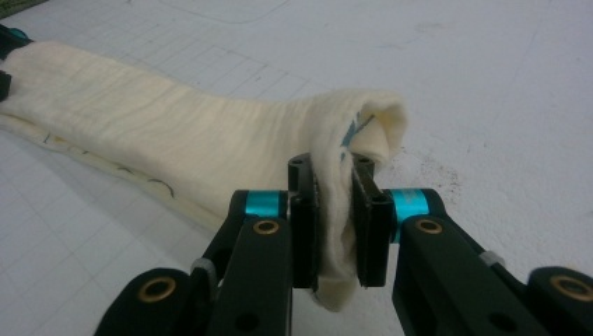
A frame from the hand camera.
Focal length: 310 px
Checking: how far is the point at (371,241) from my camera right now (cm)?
7.9cm
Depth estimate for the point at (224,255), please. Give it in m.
0.070m
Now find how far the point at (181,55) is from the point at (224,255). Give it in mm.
224mm
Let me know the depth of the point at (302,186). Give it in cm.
8.6cm
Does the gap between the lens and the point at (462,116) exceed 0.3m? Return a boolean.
false
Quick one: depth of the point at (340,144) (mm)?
108mm
